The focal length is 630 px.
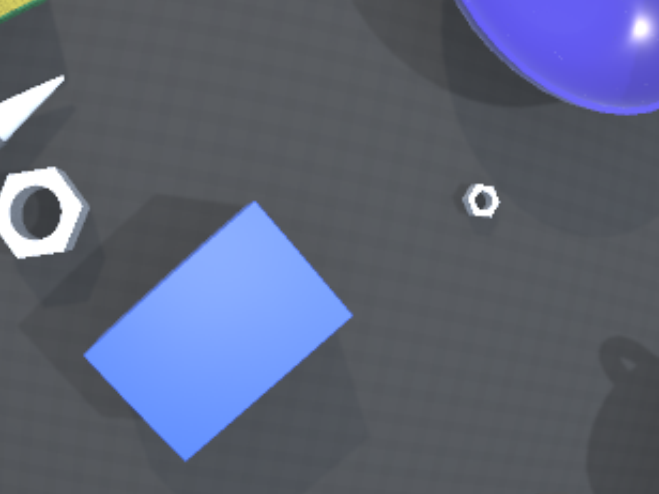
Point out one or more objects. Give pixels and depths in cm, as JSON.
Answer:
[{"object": "nut", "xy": [16, 206], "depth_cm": 22.2}, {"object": "block", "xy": [217, 332], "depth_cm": 20.3}]

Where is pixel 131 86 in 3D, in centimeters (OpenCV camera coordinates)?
(-7.8, -6.6, 23.9)

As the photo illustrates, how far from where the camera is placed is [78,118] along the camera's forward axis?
0.235 m

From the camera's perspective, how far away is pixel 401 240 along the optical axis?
0.862ft

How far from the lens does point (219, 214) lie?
0.248m

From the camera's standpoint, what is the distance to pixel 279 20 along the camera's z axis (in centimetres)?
25.0

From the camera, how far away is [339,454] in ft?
0.855

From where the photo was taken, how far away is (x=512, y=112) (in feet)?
0.890

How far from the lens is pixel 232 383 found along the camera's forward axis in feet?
0.670

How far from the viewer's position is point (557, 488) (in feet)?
0.931
